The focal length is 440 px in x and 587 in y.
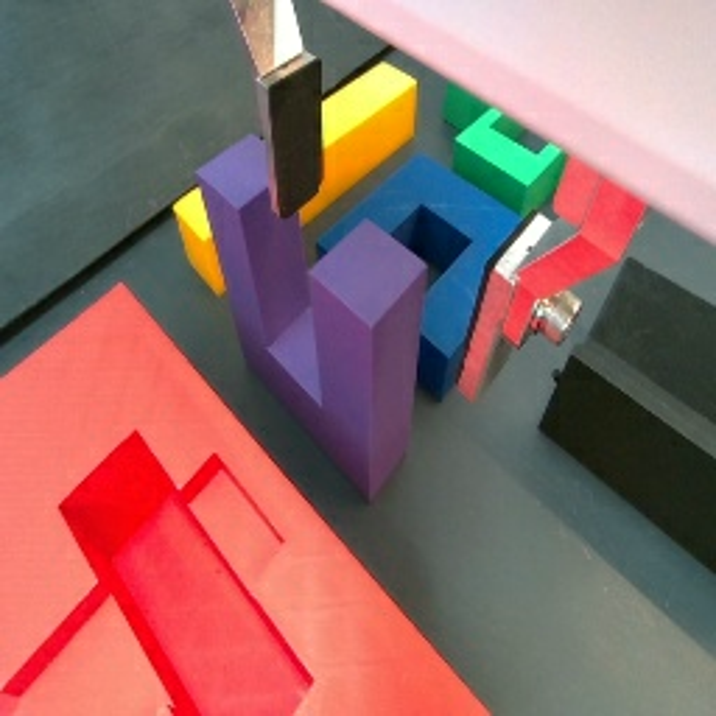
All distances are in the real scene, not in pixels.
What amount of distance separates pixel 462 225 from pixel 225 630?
21.0cm

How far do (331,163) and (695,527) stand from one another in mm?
261

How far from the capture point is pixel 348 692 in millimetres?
133

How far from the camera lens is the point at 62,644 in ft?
0.489

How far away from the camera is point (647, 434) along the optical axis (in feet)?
0.617

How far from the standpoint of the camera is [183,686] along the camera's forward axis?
0.172 metres

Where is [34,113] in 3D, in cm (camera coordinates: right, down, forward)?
(-20.2, -11.9, 27.8)

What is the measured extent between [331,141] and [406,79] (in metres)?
0.087

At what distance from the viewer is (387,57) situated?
1.442ft

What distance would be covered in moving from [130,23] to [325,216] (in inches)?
6.74

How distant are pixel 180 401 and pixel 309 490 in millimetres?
73

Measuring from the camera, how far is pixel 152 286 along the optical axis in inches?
11.61

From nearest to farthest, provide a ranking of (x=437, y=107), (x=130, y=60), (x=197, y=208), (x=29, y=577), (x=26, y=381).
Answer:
(x=29, y=577) → (x=26, y=381) → (x=197, y=208) → (x=130, y=60) → (x=437, y=107)

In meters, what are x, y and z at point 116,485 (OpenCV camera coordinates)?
(-0.098, 0.039, 0.183)

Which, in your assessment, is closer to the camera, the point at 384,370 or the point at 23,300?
the point at 384,370

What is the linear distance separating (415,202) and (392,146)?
94 mm

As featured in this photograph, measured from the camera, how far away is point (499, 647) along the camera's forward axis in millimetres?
186

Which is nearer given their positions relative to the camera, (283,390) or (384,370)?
(384,370)

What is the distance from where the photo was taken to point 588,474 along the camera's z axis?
222 mm

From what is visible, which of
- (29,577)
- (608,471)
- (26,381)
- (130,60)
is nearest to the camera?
(29,577)

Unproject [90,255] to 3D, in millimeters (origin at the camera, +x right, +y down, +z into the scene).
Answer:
(-176, -54, 295)

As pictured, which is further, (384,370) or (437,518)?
(437,518)

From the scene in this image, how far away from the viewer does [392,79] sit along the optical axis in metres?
0.344
